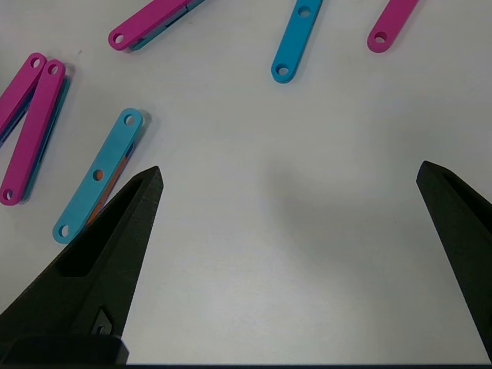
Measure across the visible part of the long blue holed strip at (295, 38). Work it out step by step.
True size ≈ 2.0 cm
Opposite edges: (283, 34), (306, 43)
Apparent size = √((306 − 283)² + (43 − 34)²) = 25 px
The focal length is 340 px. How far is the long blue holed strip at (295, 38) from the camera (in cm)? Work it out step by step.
Distance from the camera = focal length × true size ÷ apparent size = 340 × 2.0 ÷ 25 = 27.2 cm
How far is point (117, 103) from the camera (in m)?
0.281
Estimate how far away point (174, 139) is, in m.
0.266
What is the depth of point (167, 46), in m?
0.281
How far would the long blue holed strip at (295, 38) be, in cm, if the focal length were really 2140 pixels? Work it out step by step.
Distance from the camera = focal length × true size ÷ apparent size = 2140 × 2.0 ÷ 25 = 171.2 cm
